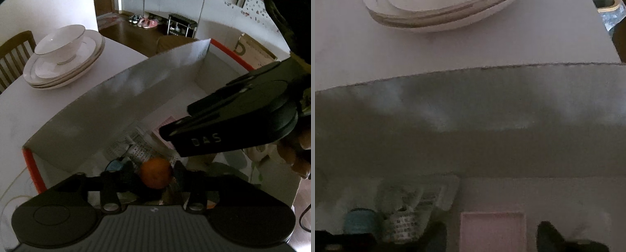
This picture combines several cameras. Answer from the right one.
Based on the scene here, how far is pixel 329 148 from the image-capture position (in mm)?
198

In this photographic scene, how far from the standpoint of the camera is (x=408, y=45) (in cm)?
32.1

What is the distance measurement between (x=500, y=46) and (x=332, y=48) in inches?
8.85

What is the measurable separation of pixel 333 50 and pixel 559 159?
31.7 centimetres

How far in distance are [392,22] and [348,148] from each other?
15.1cm

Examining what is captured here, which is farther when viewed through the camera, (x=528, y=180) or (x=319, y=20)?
(x=319, y=20)

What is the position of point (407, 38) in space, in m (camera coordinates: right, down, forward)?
(-0.072, -0.099, 0.329)

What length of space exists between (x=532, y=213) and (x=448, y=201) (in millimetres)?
57

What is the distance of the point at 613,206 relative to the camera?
0.595 ft

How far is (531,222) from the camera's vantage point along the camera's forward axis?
191 millimetres

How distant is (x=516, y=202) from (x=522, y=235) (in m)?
0.02

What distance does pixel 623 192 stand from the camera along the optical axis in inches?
7.22

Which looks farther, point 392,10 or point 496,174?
point 392,10

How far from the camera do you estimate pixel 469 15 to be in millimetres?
267

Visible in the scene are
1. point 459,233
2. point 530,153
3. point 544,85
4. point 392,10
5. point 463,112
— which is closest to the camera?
point 544,85

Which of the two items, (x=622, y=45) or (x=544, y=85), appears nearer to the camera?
(x=544, y=85)

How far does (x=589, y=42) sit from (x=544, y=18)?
56 mm

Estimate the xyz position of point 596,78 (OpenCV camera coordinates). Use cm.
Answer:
(5.1, -2.1, 11.7)

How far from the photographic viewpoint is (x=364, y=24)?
371mm

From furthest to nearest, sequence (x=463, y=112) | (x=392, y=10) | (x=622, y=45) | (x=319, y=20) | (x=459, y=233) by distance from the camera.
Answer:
(x=622, y=45) > (x=319, y=20) > (x=392, y=10) > (x=459, y=233) > (x=463, y=112)

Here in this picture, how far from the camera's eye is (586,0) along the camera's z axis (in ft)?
0.98

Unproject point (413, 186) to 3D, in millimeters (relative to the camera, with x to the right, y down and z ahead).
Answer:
(-41, 43, 215)

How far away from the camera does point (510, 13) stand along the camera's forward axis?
0.31 meters
